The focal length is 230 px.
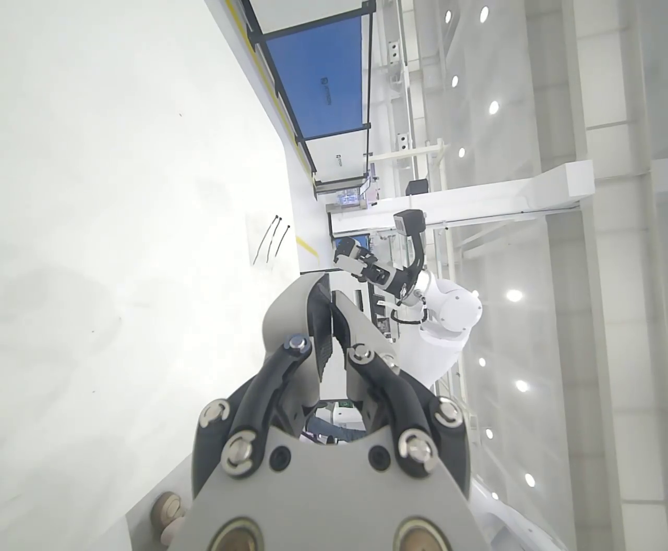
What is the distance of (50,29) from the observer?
5.80 inches

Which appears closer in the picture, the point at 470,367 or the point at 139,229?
the point at 139,229

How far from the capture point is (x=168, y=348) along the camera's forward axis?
220 mm

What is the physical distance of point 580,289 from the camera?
2.770 metres

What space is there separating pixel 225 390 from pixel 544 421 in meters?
4.589

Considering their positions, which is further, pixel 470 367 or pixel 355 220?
pixel 470 367

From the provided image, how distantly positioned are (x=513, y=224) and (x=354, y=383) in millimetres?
4354

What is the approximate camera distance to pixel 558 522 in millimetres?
3144

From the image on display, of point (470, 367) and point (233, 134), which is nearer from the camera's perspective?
point (233, 134)

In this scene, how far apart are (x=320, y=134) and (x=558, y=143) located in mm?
3051

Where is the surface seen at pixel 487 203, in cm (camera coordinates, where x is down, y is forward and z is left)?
(-104.7, 308.9, -210.7)

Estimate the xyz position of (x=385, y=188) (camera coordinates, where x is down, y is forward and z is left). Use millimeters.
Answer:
(-1721, 4279, -1060)

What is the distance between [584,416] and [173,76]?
14.858ft

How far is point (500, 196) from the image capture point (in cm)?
304.4

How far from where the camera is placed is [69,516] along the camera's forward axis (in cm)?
14.1

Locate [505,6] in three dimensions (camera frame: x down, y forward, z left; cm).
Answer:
(-364.2, 308.6, -232.2)

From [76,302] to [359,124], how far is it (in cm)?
255.5

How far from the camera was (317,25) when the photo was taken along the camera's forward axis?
1435mm

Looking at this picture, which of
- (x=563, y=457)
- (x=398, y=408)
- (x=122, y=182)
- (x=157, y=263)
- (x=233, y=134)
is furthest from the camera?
(x=563, y=457)

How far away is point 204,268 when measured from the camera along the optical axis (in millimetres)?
278

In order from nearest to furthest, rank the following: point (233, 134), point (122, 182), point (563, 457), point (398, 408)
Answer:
point (398, 408) < point (122, 182) < point (233, 134) < point (563, 457)

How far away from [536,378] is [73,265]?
455.7cm

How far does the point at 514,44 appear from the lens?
3.044 metres
